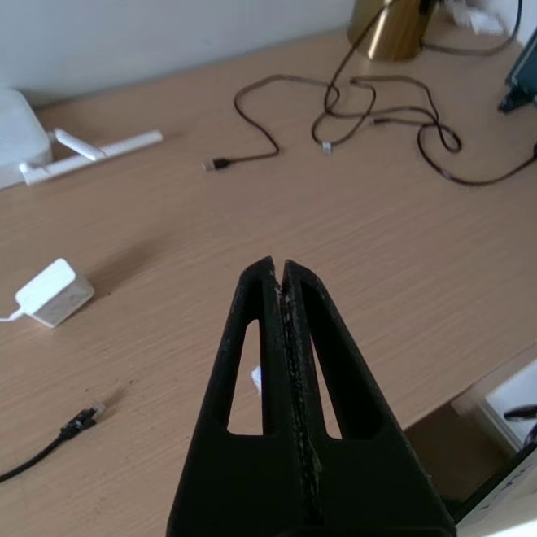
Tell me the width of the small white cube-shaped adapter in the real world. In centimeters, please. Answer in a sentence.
The small white cube-shaped adapter measures 5.5 cm across.

